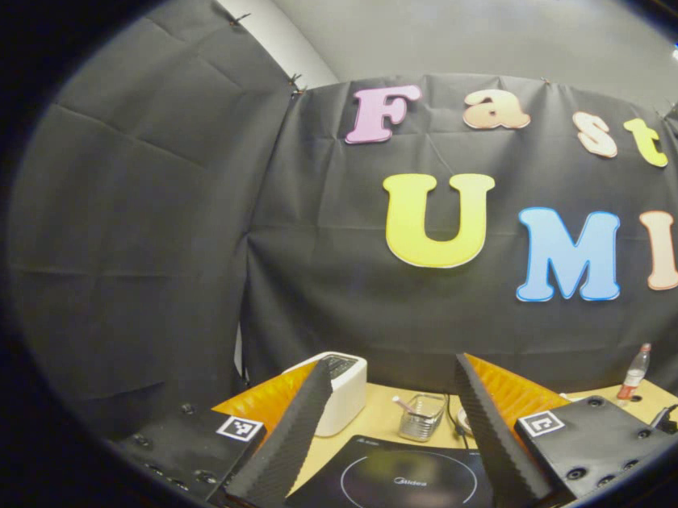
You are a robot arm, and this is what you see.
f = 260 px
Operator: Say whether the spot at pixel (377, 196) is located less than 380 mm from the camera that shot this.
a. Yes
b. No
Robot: b
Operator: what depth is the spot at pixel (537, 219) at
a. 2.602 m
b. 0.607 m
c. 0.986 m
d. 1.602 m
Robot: b
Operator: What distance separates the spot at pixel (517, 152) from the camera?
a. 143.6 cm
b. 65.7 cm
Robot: b
